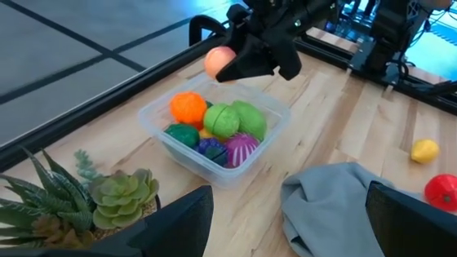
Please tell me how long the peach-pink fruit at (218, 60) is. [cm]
4.7

